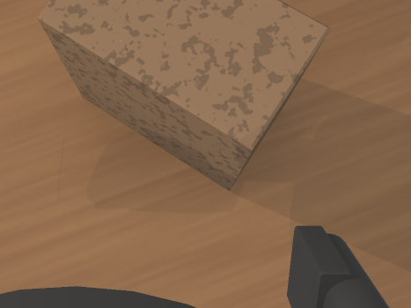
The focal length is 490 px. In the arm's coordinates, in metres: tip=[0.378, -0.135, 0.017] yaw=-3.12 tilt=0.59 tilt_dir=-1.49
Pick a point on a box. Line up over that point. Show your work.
Box: at (186, 66)
Spot straight below the gripper: (139, 262)
Offset right in the picture ≈ 0.016 m
Offset up in the picture ≈ 0.048 m
Picture right, in the arm's axes = (cos(yaw), sin(yaw)) = (cos(-3.12), sin(-3.12)) = (-1.000, -0.022)
Picture up, in the arm's axes = (-sin(yaw), cos(yaw)) = (0.022, -1.000)
Move = offset right × picture right + offset up × picture up = 0.016 × (-1.000, -0.022) + 0.048 × (0.022, -1.000) = (-0.015, -0.048) m
Target = tip + move = (0.378, -0.135) + (-0.015, -0.048) = (0.363, -0.183) m
Distance to move = √((-0.015)² + (-0.048)²) = 0.050 m
Lined up already (within 0.02 m)? 0.050 ≥ 0.02, so no
